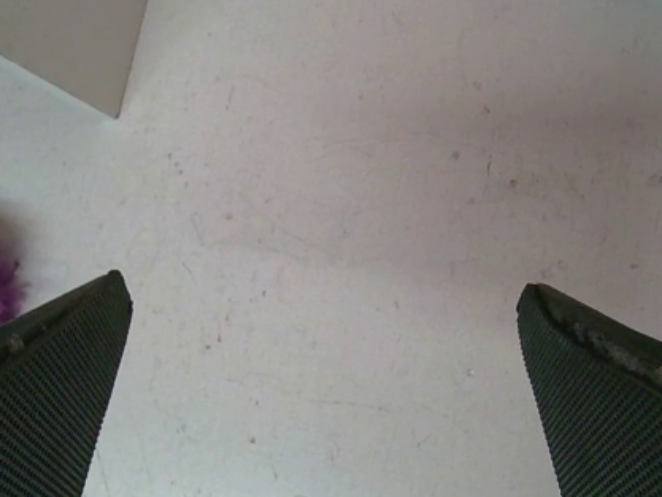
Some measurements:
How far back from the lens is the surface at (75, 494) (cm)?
12.3 centimeters, roughly.
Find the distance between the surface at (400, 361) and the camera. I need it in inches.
The surface at (400, 361) sits about 9.7 inches away.
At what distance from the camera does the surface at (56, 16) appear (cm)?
Roughly 27.3 centimeters from the viewpoint.
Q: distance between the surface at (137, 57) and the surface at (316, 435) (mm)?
Roughly 210 millimeters.
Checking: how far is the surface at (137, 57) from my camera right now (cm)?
The camera is 32.2 centimeters from the surface at (137, 57).
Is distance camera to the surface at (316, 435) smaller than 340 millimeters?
Yes
